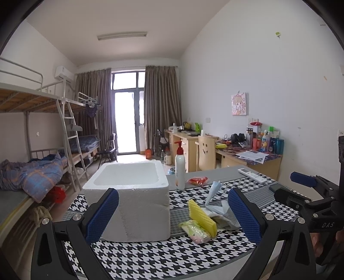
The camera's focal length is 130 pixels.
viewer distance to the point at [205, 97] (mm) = 2476
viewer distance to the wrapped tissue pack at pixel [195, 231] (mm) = 276
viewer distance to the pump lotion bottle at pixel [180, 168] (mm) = 512
